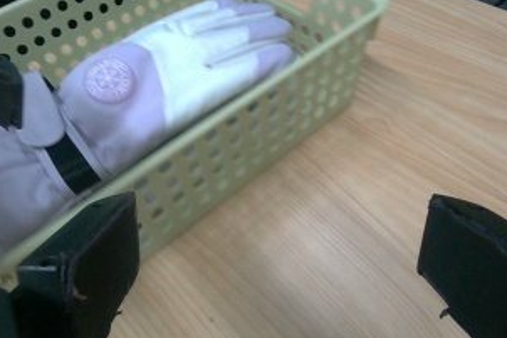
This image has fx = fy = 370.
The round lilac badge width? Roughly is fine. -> 1 in
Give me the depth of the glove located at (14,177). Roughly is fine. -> 8 in
